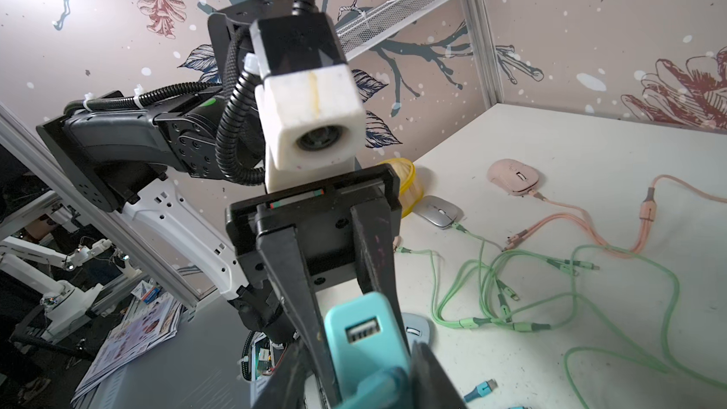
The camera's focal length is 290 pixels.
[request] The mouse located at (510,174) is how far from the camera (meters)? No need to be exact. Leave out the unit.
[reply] 0.55
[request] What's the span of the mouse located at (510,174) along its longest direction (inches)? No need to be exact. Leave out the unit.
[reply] 3
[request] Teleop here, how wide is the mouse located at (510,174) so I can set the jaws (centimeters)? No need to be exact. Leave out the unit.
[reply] 6
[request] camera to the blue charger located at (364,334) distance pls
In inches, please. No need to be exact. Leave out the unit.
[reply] 4
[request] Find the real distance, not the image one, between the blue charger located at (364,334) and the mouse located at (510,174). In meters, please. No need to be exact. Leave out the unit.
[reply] 0.54
